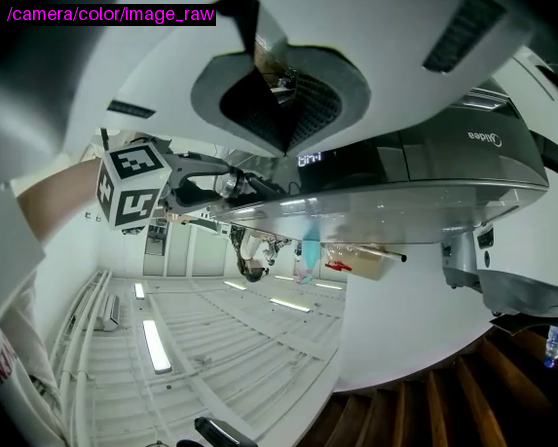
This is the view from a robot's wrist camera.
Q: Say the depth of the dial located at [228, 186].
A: around 26 cm
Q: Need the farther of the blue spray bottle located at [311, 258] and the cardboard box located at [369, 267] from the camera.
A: the cardboard box
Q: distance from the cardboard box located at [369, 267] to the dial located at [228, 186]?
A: around 143 cm
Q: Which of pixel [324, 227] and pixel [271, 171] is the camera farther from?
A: pixel [324, 227]
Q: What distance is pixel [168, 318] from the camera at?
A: around 238 cm
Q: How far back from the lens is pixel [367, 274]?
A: around 125 cm
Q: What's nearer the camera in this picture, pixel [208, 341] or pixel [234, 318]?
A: pixel [208, 341]
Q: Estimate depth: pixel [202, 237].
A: around 473 cm
